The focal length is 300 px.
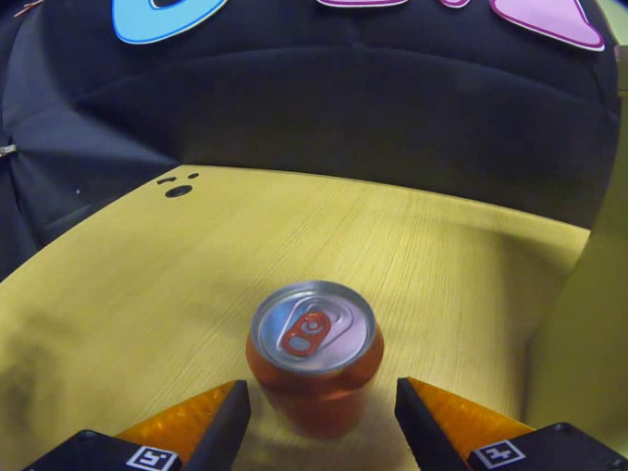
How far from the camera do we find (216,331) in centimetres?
24.5

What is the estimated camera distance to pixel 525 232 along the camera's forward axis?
14.17 inches

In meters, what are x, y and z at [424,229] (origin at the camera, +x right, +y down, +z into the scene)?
(0.145, -0.010, 0.374)

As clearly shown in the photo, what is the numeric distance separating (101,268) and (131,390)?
0.228 meters

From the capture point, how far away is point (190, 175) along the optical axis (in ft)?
1.978

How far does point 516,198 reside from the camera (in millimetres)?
390

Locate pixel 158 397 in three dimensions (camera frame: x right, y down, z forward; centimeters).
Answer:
(-12.6, 14.3, 18.0)

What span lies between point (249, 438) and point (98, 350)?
184 mm

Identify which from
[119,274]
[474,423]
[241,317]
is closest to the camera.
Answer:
[474,423]

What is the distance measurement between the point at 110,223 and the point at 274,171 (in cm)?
33.5

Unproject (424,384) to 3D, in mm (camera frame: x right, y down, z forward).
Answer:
(55, 82, 122)

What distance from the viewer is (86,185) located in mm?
606

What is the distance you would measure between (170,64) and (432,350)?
0.602 meters

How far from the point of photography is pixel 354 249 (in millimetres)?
343

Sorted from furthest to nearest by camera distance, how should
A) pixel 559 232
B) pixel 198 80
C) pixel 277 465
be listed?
pixel 198 80, pixel 559 232, pixel 277 465

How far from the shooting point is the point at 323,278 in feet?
0.996

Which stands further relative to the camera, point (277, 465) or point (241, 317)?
point (241, 317)

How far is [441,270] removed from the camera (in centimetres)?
30.2

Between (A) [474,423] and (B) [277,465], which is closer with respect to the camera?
(A) [474,423]

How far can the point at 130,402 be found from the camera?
0.563ft

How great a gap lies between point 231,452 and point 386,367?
0.148 m

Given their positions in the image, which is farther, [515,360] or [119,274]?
[119,274]

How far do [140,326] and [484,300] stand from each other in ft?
1.147
